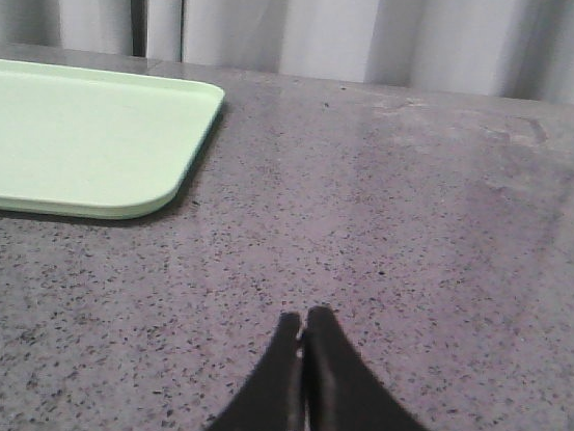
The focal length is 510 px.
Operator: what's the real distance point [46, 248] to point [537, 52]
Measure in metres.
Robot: 0.586
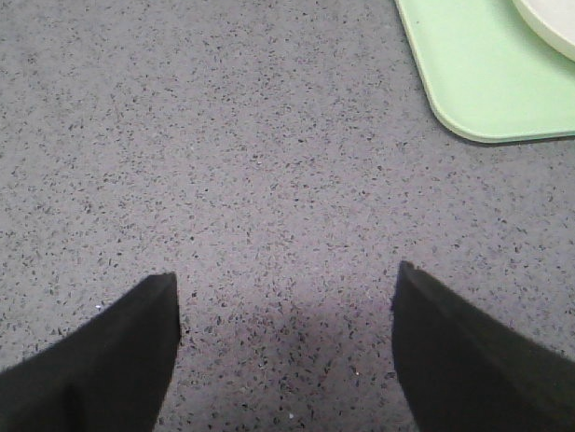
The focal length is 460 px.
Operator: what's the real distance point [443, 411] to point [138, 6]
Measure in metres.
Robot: 0.357
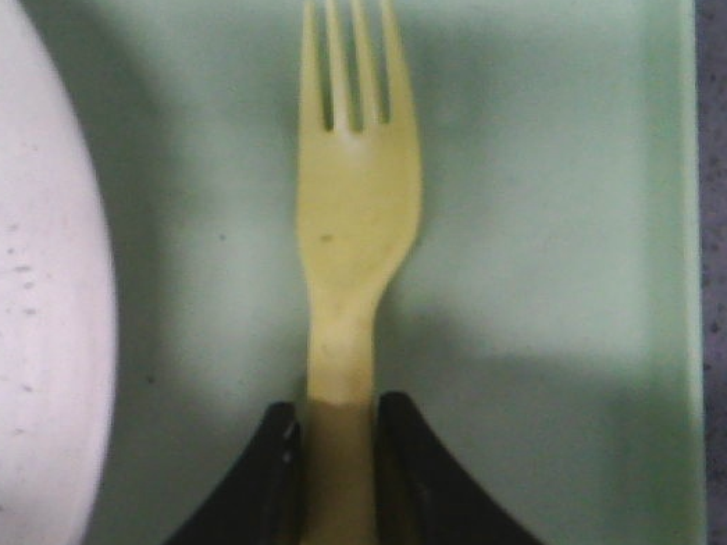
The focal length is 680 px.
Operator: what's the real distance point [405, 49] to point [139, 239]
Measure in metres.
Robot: 0.065
